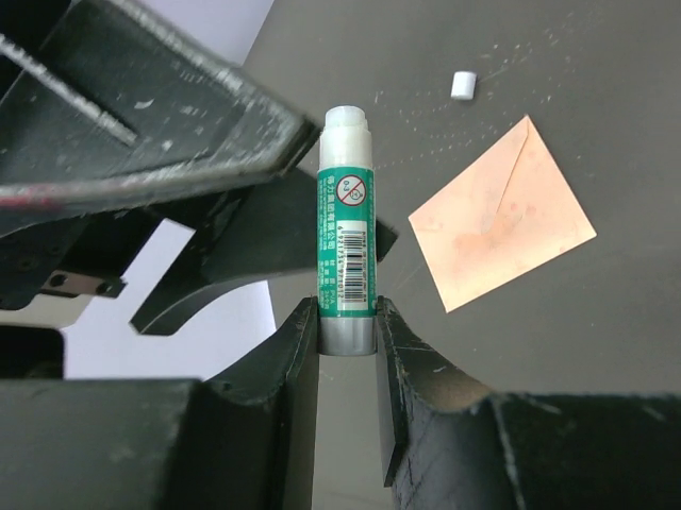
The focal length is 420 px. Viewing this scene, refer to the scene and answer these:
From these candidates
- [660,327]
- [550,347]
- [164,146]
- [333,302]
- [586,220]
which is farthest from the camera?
[550,347]

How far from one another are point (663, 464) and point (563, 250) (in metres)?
0.319

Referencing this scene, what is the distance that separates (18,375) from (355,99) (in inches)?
18.38

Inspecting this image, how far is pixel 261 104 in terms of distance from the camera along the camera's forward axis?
7.9 centimetres

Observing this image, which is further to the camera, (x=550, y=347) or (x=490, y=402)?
(x=550, y=347)

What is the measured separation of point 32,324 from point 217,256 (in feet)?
0.264

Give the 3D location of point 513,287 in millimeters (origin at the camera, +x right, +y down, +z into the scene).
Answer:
(144, 27, 356)

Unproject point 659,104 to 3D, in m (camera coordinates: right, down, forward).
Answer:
(0.202, -0.098, 0.265)

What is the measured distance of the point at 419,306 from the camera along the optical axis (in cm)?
44.9

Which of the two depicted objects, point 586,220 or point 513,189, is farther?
point 513,189

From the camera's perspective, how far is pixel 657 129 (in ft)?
0.873

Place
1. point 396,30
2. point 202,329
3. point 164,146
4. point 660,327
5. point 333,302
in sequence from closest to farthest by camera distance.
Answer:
point 164,146, point 333,302, point 660,327, point 396,30, point 202,329

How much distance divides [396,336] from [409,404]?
0.035 metres

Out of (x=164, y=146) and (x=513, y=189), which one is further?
(x=513, y=189)

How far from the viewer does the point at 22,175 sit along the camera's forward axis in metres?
0.092

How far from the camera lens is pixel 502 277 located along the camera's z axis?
14.29 inches

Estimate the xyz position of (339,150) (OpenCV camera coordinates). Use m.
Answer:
(-0.002, -0.033, 0.131)

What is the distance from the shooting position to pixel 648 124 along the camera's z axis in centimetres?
27.0

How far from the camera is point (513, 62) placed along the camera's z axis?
34.8cm

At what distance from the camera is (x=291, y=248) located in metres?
0.160

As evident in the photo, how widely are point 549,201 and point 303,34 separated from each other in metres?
0.486

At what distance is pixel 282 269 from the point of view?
0.160m

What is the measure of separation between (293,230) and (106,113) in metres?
0.081
